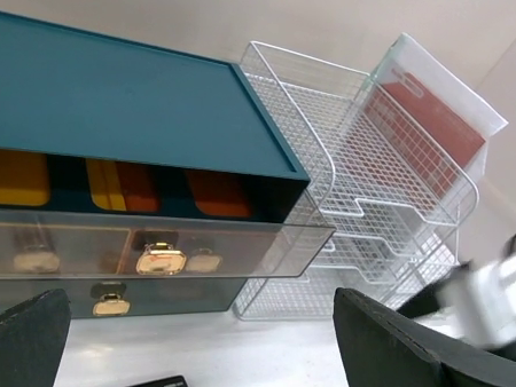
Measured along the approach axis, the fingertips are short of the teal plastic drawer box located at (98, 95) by 29 centimeters.
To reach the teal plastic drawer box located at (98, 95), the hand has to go left.
